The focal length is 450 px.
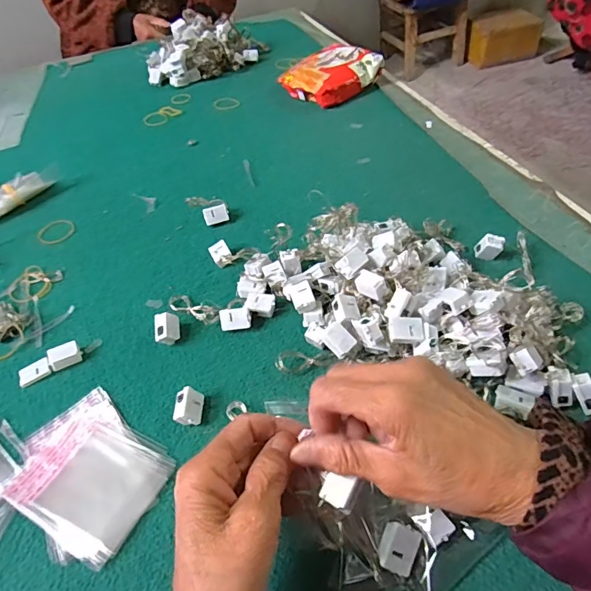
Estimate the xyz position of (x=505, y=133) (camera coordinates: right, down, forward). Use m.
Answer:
(0.720, -0.557, 1.541)

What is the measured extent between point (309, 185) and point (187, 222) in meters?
0.157

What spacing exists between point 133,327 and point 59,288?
110 mm

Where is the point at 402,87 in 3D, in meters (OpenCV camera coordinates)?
(0.171, -0.332, 0.717)

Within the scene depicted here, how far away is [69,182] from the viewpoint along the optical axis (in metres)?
0.612

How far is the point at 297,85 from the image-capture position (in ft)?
2.312

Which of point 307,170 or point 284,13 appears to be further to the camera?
point 284,13

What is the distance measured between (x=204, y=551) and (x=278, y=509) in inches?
1.59

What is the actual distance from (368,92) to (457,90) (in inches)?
50.06

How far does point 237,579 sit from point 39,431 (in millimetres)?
245

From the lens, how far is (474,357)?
344 mm

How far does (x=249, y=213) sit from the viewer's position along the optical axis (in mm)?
536

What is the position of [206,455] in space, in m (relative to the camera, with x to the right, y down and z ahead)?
(-0.048, 0.087, 0.244)

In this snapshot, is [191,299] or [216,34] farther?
[216,34]

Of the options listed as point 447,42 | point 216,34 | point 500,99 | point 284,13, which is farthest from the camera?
point 447,42

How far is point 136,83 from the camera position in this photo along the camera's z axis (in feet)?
2.669

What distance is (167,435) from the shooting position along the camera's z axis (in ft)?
1.168

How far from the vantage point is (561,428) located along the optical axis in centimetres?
24.6

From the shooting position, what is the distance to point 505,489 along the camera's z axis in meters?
0.222

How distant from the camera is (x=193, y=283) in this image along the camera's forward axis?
467mm

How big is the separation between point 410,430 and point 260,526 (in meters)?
0.088

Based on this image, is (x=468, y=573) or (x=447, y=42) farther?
(x=447, y=42)

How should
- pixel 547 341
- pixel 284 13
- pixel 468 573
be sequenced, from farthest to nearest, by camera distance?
1. pixel 284 13
2. pixel 547 341
3. pixel 468 573
